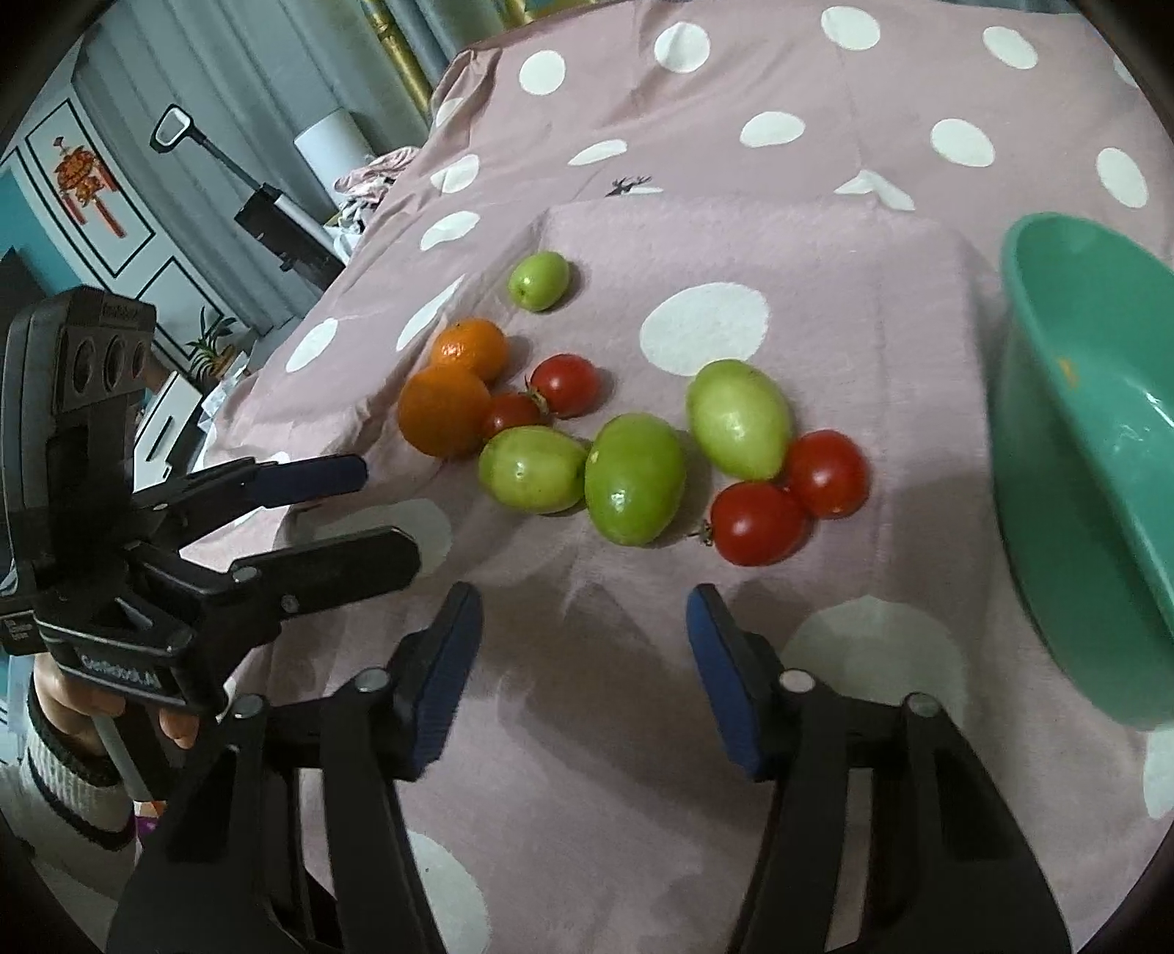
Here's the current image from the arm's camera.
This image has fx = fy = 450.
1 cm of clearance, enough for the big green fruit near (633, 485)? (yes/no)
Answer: No.
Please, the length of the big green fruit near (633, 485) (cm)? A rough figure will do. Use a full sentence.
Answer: The longest side of the big green fruit near (633, 485) is approximately 5 cm.
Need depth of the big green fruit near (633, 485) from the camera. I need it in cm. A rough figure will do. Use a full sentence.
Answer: Measured from the camera, the big green fruit near (633, 485) is 14 cm away.
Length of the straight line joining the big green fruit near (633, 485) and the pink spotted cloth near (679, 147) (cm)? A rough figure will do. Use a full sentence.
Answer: The actual distance between the big green fruit near (633, 485) and the pink spotted cloth near (679, 147) is close to 42 cm.
